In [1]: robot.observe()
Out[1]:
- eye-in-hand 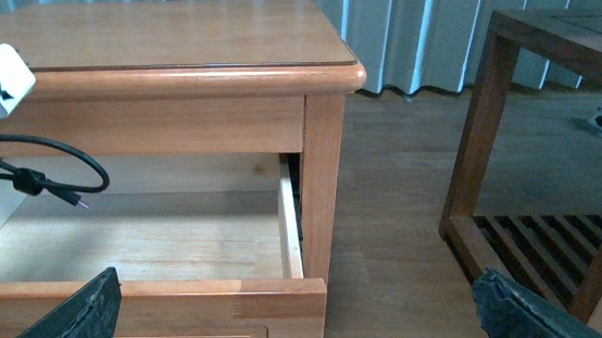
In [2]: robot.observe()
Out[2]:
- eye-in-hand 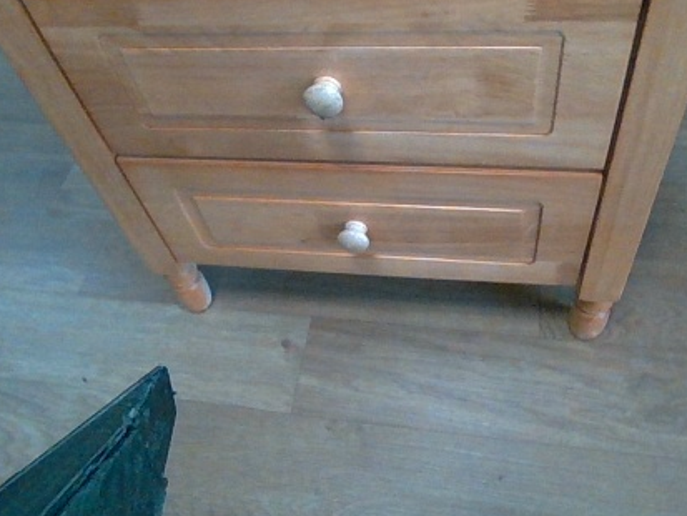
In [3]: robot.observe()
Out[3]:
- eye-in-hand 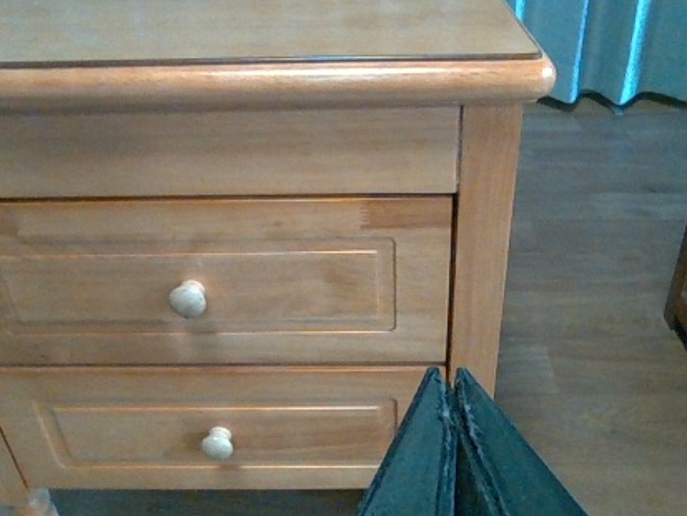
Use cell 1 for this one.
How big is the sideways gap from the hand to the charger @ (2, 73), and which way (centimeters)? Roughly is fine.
19 left

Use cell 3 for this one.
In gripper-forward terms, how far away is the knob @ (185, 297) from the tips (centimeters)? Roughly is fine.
30

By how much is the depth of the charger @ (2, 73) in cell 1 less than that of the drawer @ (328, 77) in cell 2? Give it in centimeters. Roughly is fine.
11

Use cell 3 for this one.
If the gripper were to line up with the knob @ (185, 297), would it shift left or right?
left

